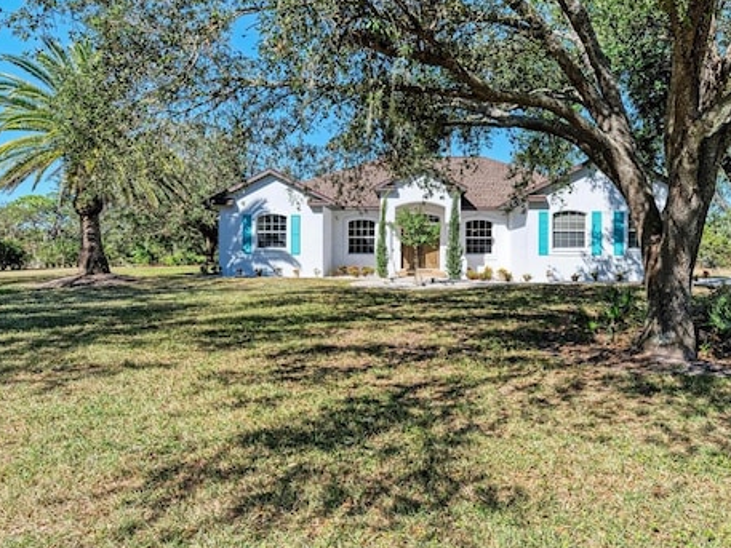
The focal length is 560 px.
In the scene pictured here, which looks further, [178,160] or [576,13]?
[178,160]

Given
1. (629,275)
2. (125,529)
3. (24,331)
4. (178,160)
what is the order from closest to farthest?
(125,529) < (178,160) < (24,331) < (629,275)

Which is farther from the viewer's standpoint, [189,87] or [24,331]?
[24,331]

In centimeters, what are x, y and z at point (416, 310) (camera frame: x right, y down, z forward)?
(118, 83, 1265)

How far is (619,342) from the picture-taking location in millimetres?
8149

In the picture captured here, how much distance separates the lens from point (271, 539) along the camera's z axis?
3136mm

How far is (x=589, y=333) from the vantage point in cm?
873

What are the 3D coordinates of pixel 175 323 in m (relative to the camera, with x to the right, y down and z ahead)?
(-3.64, 0.95, 11.20)

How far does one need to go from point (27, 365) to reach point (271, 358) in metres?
3.04

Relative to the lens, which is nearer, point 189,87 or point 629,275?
point 189,87

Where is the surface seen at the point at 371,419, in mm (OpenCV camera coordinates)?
(68, 1299, 5060)

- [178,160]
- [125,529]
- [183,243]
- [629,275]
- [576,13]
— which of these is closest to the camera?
[125,529]

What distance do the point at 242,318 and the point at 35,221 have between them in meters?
39.9

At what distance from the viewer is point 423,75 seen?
305 inches

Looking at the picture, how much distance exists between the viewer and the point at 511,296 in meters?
15.4

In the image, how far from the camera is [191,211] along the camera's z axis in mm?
26137

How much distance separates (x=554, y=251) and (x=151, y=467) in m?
18.3

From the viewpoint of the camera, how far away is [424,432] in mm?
4677

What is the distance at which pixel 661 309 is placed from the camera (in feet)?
23.7

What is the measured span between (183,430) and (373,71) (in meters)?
4.28

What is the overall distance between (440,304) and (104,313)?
7.55 m

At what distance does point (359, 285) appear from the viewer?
61.9ft

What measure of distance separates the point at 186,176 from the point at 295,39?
16.9 feet
